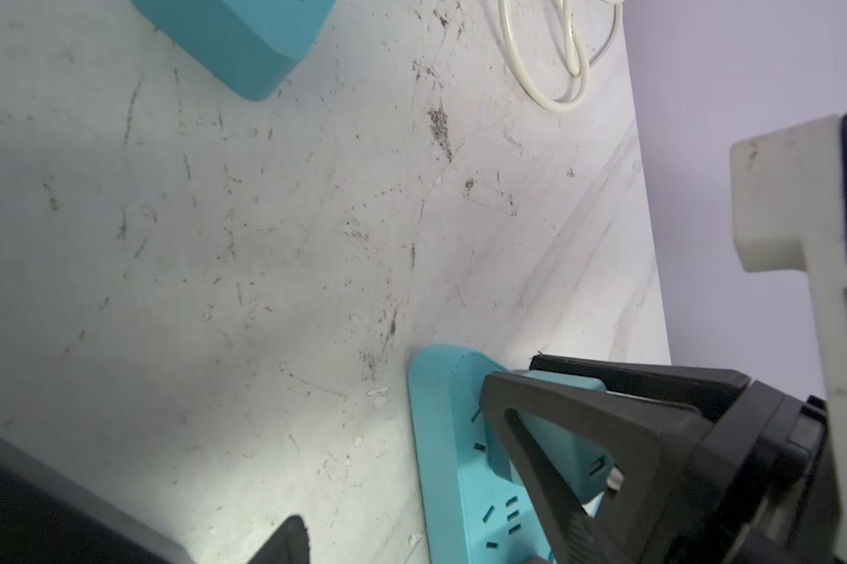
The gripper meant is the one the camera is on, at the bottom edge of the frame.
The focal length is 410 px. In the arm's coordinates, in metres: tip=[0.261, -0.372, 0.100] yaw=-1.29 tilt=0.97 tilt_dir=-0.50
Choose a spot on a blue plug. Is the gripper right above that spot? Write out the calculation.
Blue plug: pixel (242, 3)
Where the gripper would land: (279, 483)
Gap right in the picture ≈ -0.036 m
Gap up in the picture ≈ 0.138 m
Picture right, in the arm's axes = (cos(yaw), sin(yaw)) = (cos(-1.29), sin(-1.29)) = (0.277, -0.961)
Picture up, in the arm's axes = (-sin(yaw), cos(yaw)) = (0.961, 0.277)
Move = gap right × picture right + gap up × picture up = -0.036 × (0.277, -0.961) + 0.138 × (0.961, 0.277) = (0.123, 0.073) m
Goal = tip + move = (0.261, -0.372) + (0.123, 0.073) = (0.384, -0.299) m
Distance to move = √(0.123² + 0.073²) = 0.143 m
Lined up (within 0.02 m)? 0.143 ≥ 0.02, so no
